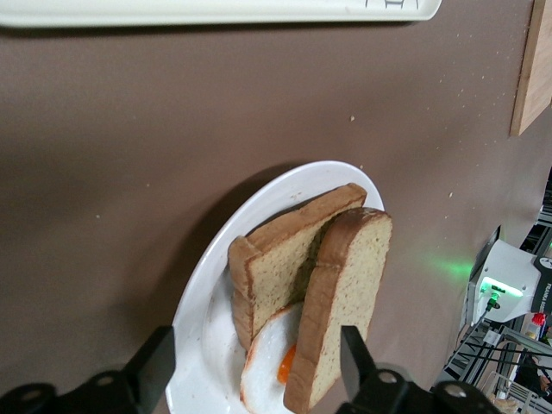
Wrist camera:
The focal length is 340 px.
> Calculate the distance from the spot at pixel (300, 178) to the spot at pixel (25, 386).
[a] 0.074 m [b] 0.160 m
[b]
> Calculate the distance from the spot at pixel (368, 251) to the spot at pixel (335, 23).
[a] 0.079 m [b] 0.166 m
[b]
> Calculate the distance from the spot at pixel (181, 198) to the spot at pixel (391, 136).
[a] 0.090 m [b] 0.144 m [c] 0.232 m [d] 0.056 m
[c]
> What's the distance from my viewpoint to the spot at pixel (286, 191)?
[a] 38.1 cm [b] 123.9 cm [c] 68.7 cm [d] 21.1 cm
[d]
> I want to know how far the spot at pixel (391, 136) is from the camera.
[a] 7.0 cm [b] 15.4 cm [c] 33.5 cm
[c]
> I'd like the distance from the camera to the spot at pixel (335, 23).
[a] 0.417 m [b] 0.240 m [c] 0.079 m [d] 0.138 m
[b]
